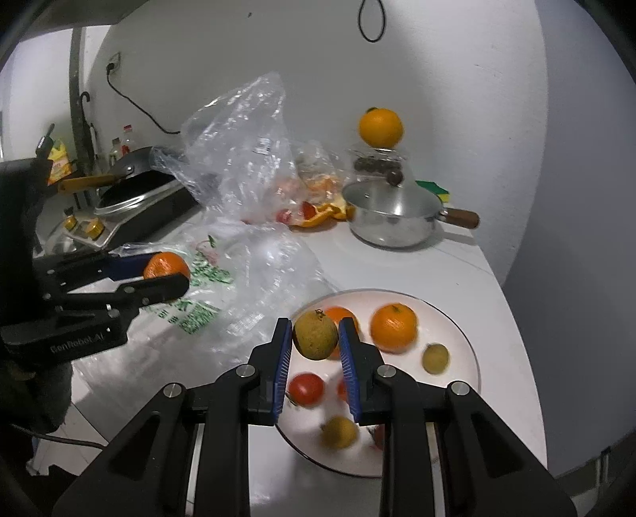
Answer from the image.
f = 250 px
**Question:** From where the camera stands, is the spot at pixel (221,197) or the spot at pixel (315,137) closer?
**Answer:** The spot at pixel (221,197)

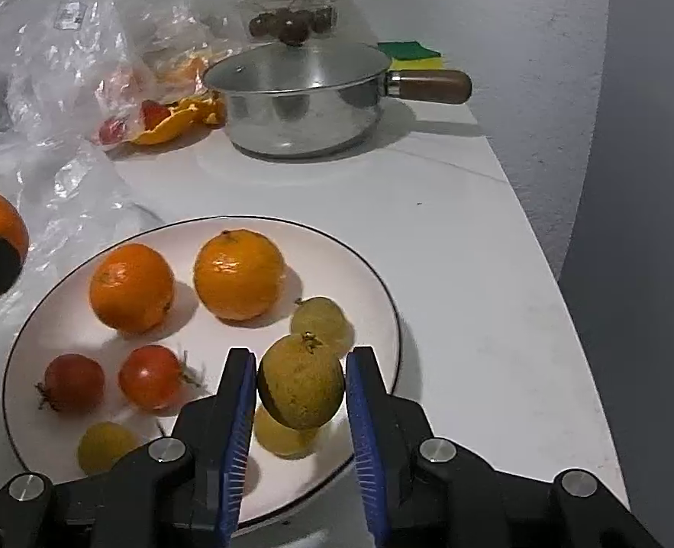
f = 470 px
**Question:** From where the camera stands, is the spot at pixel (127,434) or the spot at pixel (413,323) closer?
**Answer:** The spot at pixel (127,434)

